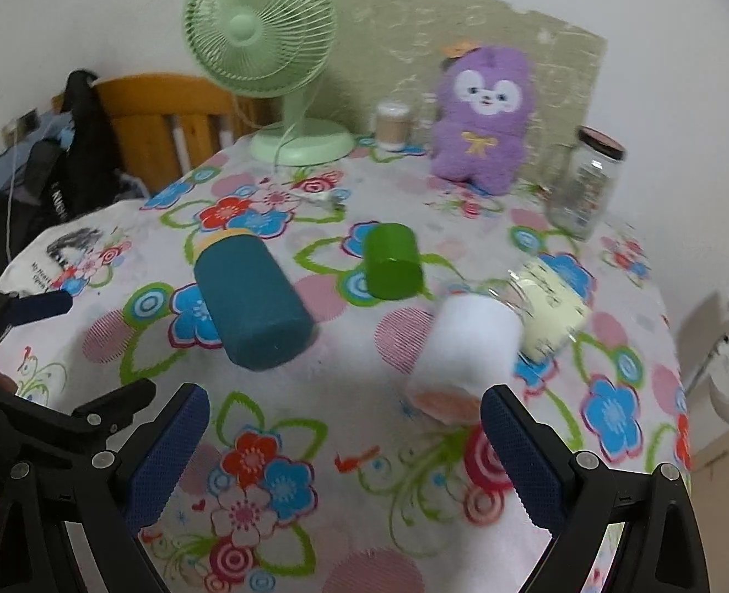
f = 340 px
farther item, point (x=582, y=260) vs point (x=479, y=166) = Point (x=479, y=166).
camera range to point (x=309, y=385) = 24 centimetres.
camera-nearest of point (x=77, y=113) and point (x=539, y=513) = Point (x=539, y=513).
